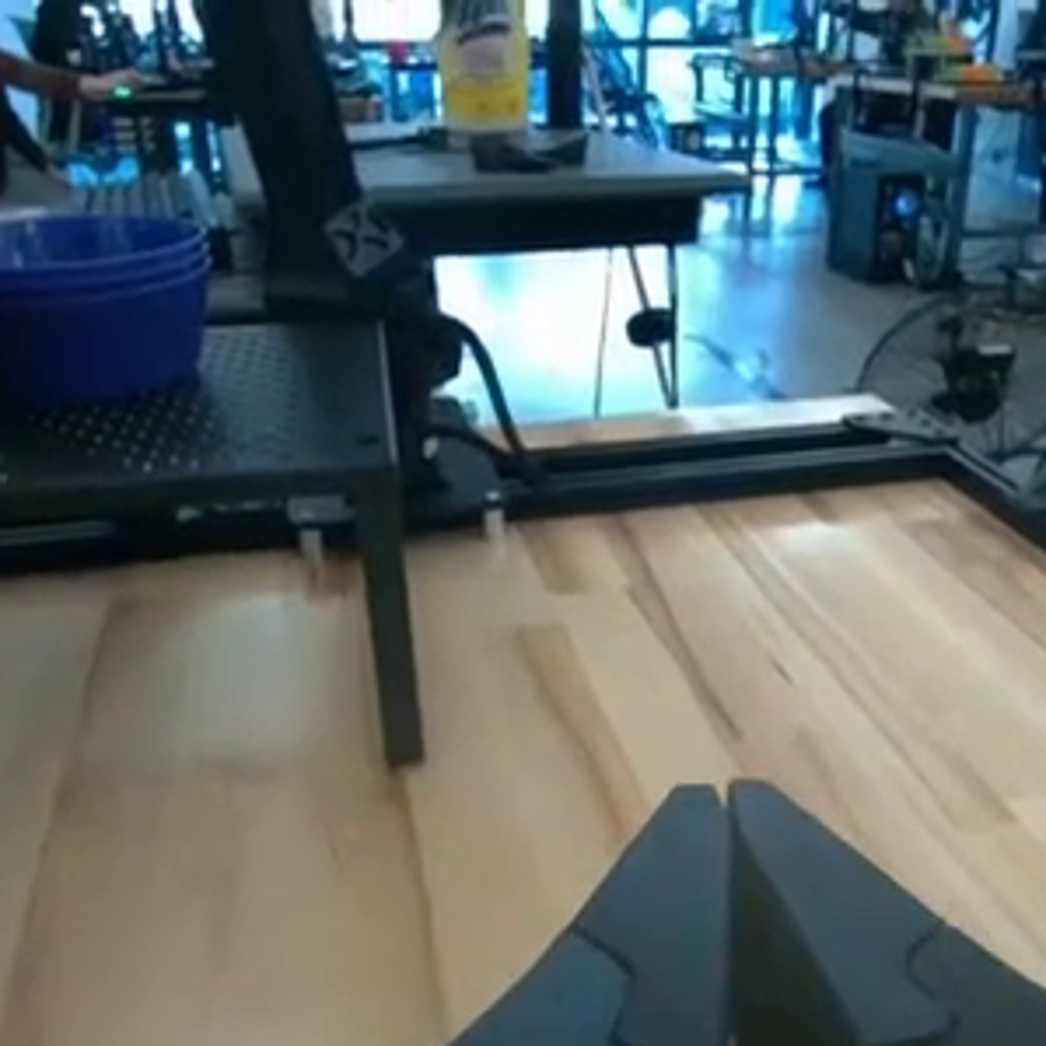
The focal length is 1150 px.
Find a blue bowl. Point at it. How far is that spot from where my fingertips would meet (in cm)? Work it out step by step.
Where the fingertips would meet: pixel (725, 834), depth: about 10.9 cm
Blue bowl: pixel (61, 351), depth: about 45.6 cm
Ahead = object depth - fingertip depth = 45.6 - 10.9 = 34.7 cm
Right of the fingertips: about -23.2 cm
Down from the fingertips: about -13.4 cm
Total distance = sqrt(ahead^2 + right^2 + down^2) = sqrt(34.7^2 + (-23.2)^2 + (-13.4)^2) = 43.8 cm
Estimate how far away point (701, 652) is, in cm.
56.2
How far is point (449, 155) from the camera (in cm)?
111.8
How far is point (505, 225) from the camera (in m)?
1.00
